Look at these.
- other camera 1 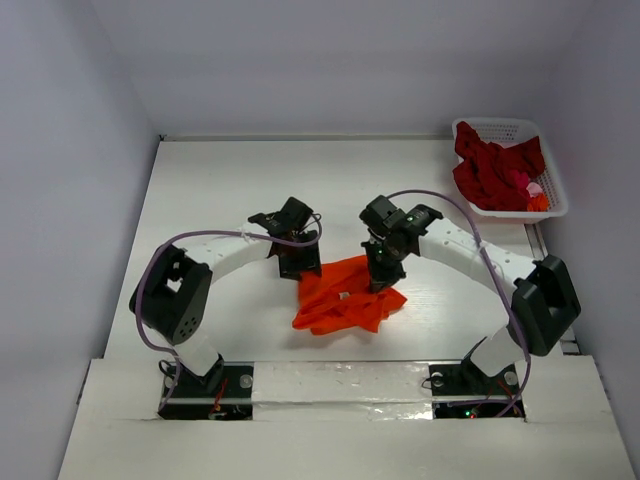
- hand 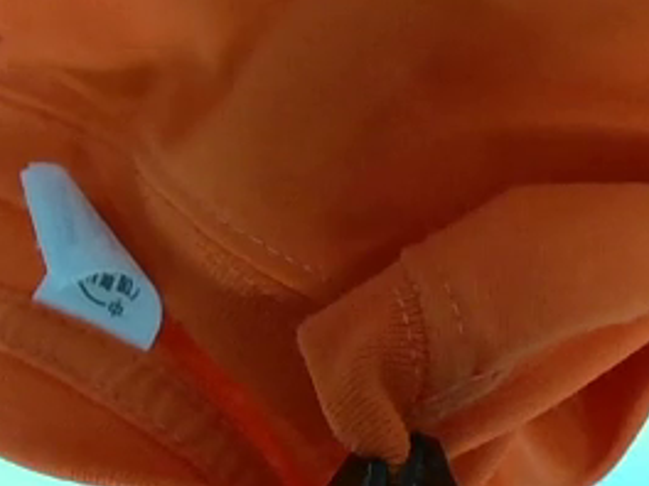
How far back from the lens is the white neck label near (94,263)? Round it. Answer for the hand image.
approx. 8 in
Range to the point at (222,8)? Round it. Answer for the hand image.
approx. 7 in
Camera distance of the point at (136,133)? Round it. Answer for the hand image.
approx. 8 in
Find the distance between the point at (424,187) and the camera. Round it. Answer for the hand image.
approx. 7 in
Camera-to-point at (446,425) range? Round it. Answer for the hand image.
approx. 6 in
